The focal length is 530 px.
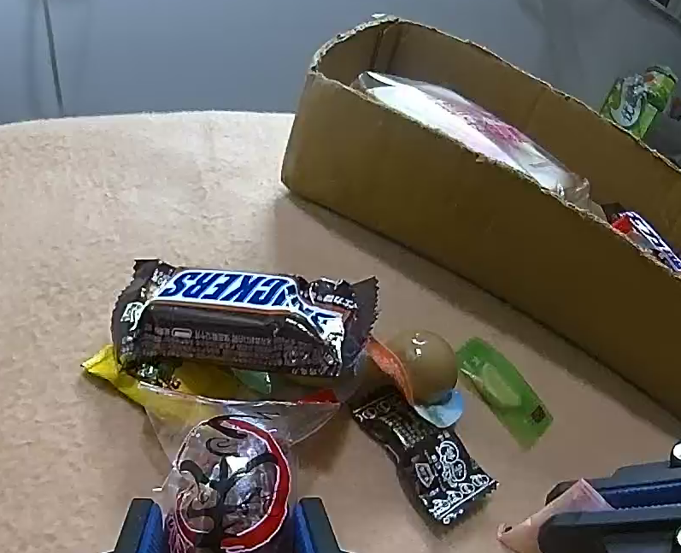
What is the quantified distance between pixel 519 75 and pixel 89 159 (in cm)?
26.7

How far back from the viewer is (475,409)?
185 mm

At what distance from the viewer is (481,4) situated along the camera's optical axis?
0.71 metres

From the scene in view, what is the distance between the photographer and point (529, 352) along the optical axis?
217 millimetres

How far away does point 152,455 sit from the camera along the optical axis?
0.14m

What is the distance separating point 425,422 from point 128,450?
92 mm

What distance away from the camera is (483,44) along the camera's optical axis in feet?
2.52

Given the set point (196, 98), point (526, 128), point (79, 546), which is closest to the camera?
point (79, 546)

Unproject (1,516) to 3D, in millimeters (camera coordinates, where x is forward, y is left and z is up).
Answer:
(106, 88, -61)

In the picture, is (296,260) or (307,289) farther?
(296,260)

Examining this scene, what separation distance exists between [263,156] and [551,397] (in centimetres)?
17.6

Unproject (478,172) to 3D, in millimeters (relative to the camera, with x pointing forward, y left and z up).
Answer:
(193, -53, 40)

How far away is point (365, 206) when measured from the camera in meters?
0.23

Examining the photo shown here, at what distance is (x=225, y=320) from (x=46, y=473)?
0.07m

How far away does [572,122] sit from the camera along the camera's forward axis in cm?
32.3

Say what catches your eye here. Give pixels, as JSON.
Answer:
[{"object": "clear snack bag", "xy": [230, 503]}]

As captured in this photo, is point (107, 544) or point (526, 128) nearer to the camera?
point (107, 544)

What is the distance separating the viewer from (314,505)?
105 mm
